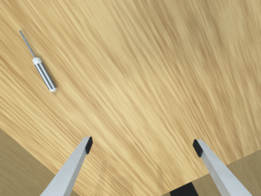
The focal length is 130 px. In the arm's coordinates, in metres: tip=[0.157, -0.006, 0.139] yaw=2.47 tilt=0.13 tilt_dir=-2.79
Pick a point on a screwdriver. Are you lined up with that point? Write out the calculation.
Screwdriver: pixel (41, 69)
Spot straight below the gripper: (134, 99)
Offset right in the image ≈ -0.154 m
Offset up in the image ≈ 0.059 m
Image right, in the arm's axes = (cos(yaw), sin(yaw)) = (cos(2.47), sin(2.47)) = (-0.783, 0.622)
Image up, in the arm's axes = (-sin(yaw), cos(yaw)) = (-0.622, -0.783)
Move = offset right × image right + offset up × image up = -0.154 × (-0.783, 0.622) + 0.059 × (-0.622, -0.783) = (0.084, -0.142) m
New position = tip + move = (0.157, -0.006) + (0.084, -0.142) = (0.241, -0.148) m
Length of the move = √(0.084² + (-0.142)²) = 0.165 m
Lined up (within 0.02 m)? 0.165 ≥ 0.02, so no
